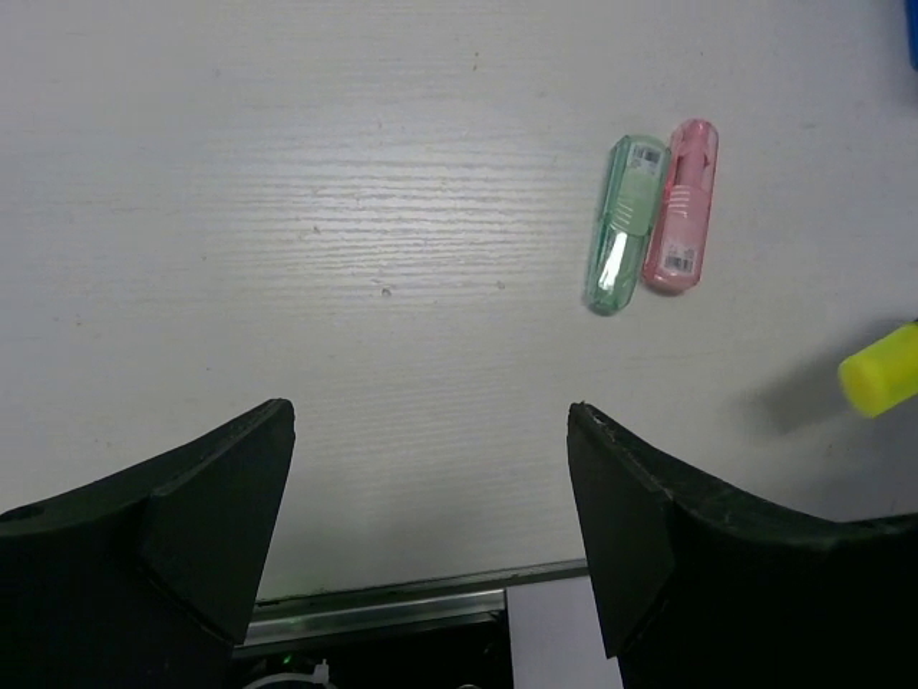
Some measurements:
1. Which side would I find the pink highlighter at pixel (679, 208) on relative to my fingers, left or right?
right
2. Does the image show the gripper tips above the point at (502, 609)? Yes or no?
yes
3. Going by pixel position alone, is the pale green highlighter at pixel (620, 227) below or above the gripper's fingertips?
above
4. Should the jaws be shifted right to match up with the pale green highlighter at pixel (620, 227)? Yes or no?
yes
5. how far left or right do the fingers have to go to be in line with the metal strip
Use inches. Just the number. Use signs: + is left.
+1.1
